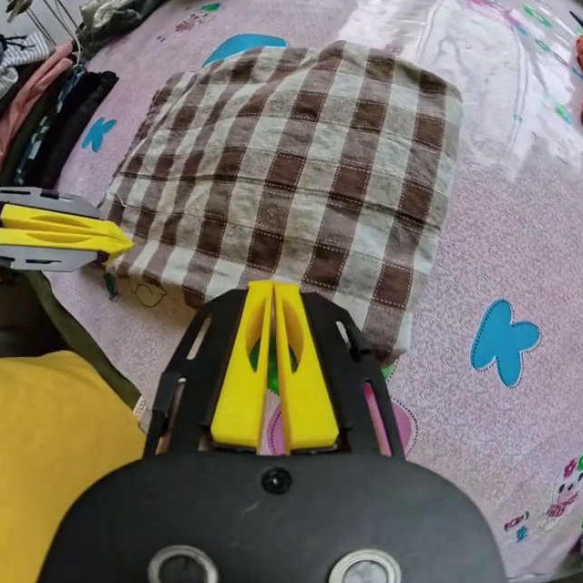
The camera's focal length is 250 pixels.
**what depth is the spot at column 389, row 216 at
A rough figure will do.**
186 mm

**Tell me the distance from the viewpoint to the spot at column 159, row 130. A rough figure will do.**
261 mm

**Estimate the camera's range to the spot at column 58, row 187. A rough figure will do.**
353 mm

